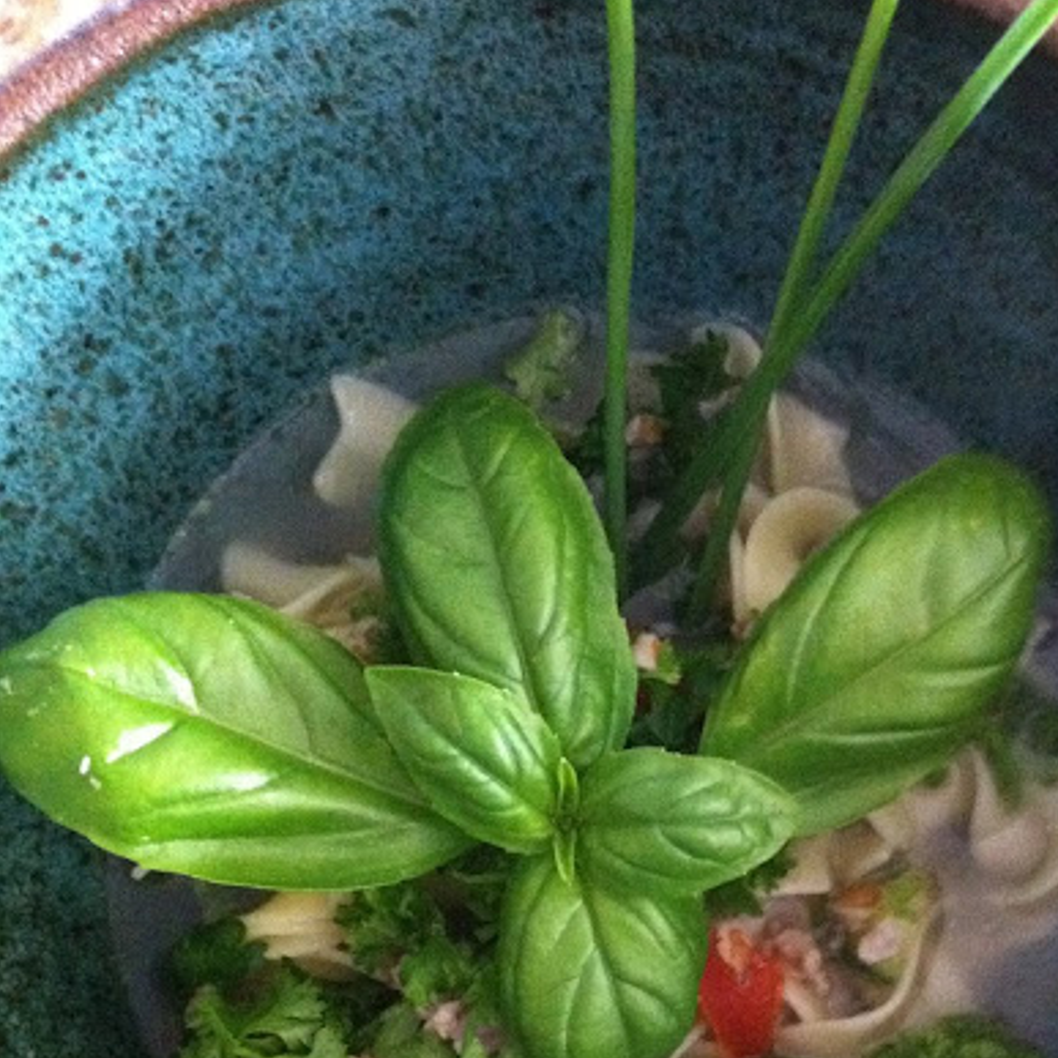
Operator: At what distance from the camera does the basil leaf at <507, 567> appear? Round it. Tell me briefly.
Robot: Roughly 0.31 metres from the viewpoint.
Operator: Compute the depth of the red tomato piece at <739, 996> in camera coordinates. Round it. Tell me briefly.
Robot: Close to 0.35 metres.
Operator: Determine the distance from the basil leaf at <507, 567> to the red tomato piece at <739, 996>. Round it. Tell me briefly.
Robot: Straight line: 0.07 metres.
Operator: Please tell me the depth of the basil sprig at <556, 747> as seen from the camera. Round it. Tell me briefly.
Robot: Its depth is about 0.30 metres.
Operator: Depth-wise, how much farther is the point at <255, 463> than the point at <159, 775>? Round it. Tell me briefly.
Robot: Depth difference is 0.06 metres.
